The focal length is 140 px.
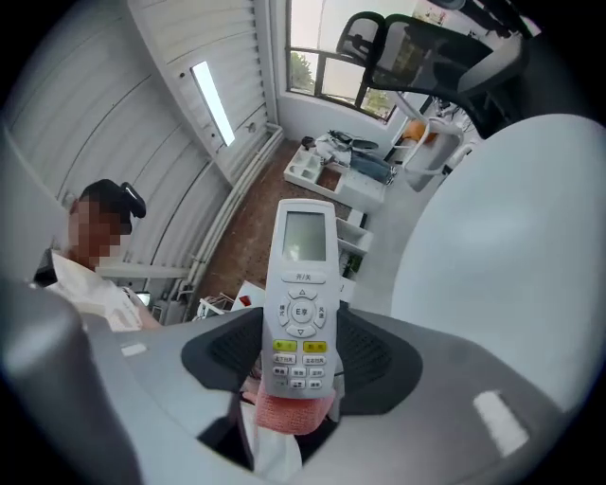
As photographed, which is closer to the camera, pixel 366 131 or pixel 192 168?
pixel 192 168

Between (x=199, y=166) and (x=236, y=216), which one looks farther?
(x=236, y=216)

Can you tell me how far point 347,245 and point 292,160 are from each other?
2127 millimetres

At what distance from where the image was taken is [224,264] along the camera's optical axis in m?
2.56

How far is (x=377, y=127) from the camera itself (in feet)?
7.00

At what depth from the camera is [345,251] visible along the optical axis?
253.0 centimetres

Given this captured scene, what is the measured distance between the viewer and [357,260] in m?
2.31

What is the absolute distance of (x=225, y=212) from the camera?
253.4 centimetres

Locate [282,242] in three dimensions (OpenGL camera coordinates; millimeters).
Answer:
(-14, -2, -102)

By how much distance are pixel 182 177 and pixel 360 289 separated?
118.54 inches

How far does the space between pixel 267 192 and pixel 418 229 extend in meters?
2.94

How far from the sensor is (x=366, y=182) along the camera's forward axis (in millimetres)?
2377

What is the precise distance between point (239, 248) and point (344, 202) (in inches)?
90.54

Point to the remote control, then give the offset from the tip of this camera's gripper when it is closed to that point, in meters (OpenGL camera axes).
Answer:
(300, 283), offset (0.006, 0.023, 0.013)

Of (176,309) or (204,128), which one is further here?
(176,309)

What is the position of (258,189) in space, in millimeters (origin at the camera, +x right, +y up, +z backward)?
(-942, 1065, -2898)

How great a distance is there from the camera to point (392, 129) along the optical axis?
6.622 feet

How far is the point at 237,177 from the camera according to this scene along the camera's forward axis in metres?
2.79
